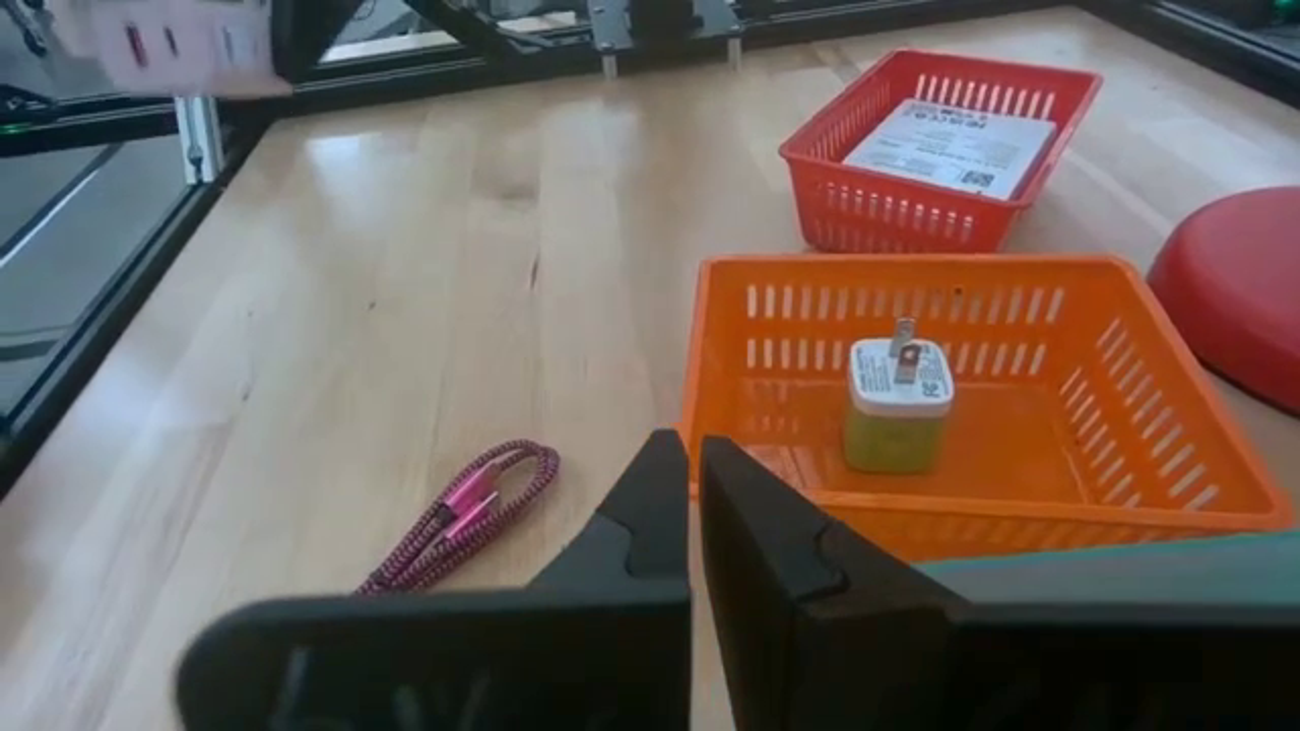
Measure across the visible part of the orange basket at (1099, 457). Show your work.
Real span ≈ 15.8 cm
Edge pixels: (685, 405), (1223, 410)
Apparent span = sqrt((1223 - 685)^2 + (410 - 405)^2) = 538 px
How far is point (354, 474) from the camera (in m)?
0.274
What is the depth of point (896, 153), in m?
0.356
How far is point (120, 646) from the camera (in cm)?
22.7
